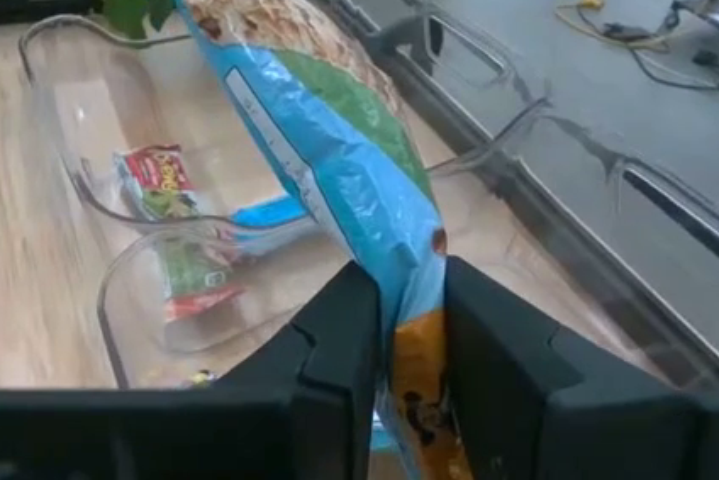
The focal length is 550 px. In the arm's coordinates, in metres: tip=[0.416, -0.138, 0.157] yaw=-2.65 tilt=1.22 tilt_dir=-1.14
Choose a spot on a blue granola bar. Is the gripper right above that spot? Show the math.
Blue granola bar: pixel (317, 128)
Going straight down, the gripper lands at: (405, 274)
Gap right in the image ≈ -0.022 m
Gap up in the image ≈ 0.008 m
Image right, in the arm's axes = (cos(yaw), sin(yaw)) = (cos(-2.65), sin(-2.65)) = (-0.882, -0.472)
Image up, in the arm's axes = (-sin(yaw), cos(yaw)) = (0.472, -0.882)
Move = gap right × image right + gap up × image up = -0.022 × (-0.882, -0.472) + 0.008 × (0.472, -0.882) = (0.023, 0.003) m
Target = tip + move = (0.416, -0.138) + (0.023, 0.003) = (0.439, -0.135) m
Distance to move = √(0.023² + 0.003²) = 0.023 m
Lined up (within 0.02 m)? 0.023 ≥ 0.02, so no
